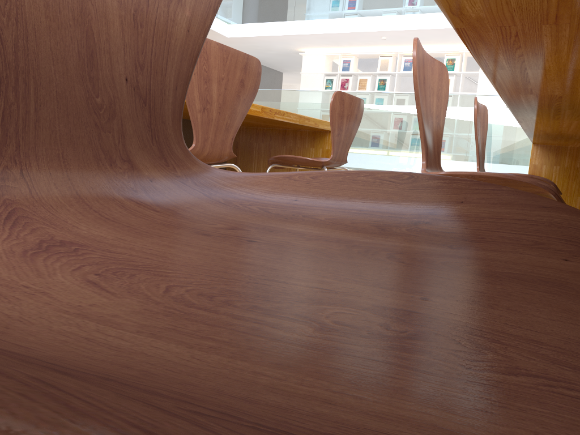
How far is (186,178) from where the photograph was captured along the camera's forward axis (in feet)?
1.13

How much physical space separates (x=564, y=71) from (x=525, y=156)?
2087mm

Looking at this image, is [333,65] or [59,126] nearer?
[59,126]

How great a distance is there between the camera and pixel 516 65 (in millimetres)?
703

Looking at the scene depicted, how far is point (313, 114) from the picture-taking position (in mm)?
3052

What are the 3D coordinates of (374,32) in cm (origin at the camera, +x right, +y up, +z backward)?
(129, 282, -765)

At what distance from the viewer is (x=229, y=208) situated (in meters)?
0.33

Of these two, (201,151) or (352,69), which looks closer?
(201,151)

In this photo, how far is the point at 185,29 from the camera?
14.1 inches

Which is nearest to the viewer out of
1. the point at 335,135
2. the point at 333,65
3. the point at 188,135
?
the point at 335,135

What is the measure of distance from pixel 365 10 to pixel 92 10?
321 inches

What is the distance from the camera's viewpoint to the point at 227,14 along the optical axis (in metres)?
8.88

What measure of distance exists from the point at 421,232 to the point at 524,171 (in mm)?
2610

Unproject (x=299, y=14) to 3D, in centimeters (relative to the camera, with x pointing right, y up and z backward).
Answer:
(15, 333, -824)

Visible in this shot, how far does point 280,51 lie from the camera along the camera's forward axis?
9611 millimetres

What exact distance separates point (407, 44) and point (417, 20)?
3.24 ft

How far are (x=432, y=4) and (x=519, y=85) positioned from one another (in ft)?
23.7

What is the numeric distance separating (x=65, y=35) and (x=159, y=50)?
0.07 m

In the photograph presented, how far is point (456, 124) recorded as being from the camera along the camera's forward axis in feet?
8.98

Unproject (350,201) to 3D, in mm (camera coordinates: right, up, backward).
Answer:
(44, 11, -365)

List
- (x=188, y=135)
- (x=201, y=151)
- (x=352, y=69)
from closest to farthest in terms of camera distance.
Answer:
1. (x=201, y=151)
2. (x=188, y=135)
3. (x=352, y=69)

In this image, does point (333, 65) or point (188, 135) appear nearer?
point (188, 135)

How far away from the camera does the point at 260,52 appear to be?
32.4 feet
